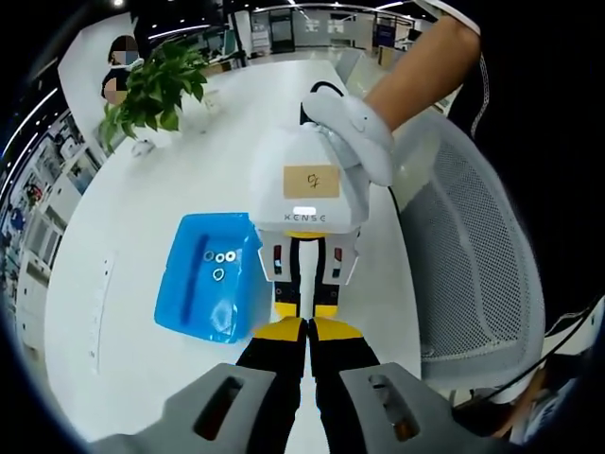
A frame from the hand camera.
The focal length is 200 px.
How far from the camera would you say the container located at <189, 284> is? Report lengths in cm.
25.3

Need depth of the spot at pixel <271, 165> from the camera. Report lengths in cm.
9.4

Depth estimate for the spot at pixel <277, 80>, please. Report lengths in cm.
78.5

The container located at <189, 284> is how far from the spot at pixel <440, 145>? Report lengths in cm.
46.5

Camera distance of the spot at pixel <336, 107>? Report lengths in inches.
3.3

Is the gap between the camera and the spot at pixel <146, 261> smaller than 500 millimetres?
yep

